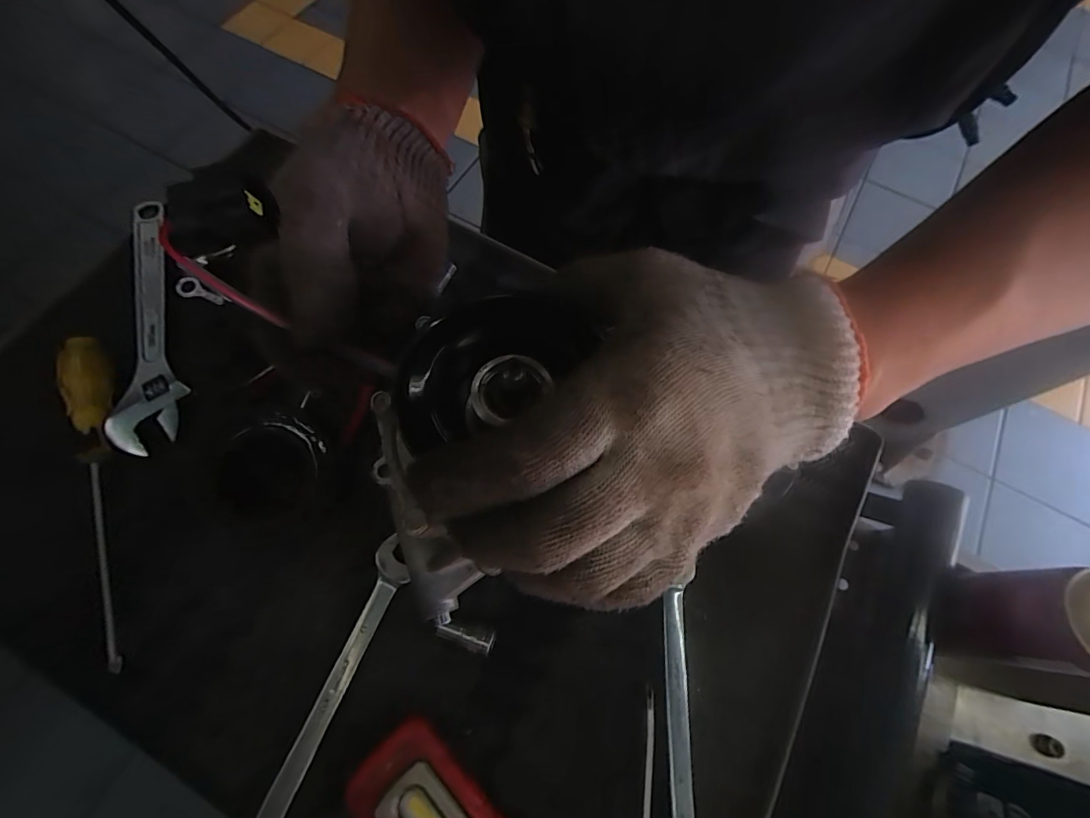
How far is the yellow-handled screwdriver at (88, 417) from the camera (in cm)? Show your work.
Opposite edges: (98, 342), (109, 671)
True span across the view ~ 23.1 cm
Span in the image = sqrt((109 - 98)**2 + (671 - 342)**2) = 329 px
Focal length ~ 470 px
Depth = focal length * true span / span in the image = 470 * 23.1 / 329 = 33.0 cm
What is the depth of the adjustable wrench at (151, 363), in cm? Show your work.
Opposite edges: (163, 206), (129, 455)
True span across the view ~ 21.1 cm
Span in the image = sqrt((163 - 129)**2 + (455 - 206)**2) = 251 px
Depth = focal length * true span / span in the image = 470 * 21.1 / 251 = 39.5 cm
